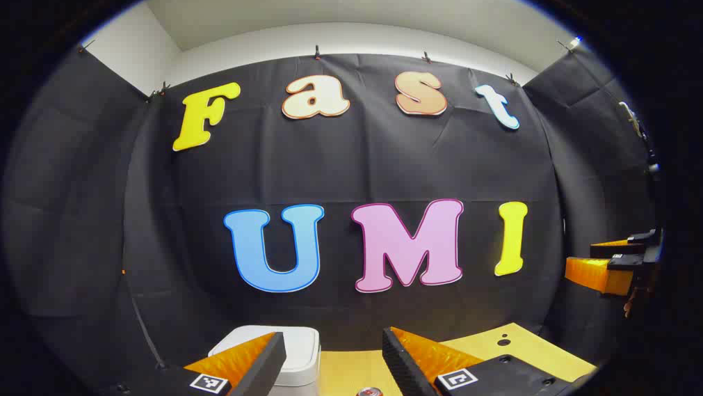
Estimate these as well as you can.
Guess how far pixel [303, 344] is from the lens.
Maybe 35.7cm.
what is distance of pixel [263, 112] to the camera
Roughly 70.9cm from the viewpoint.
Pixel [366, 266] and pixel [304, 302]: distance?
Approximately 24.6cm.
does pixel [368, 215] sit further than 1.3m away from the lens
No.
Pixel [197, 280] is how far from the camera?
Around 63.4cm.
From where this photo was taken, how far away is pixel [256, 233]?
64.4cm, roughly.
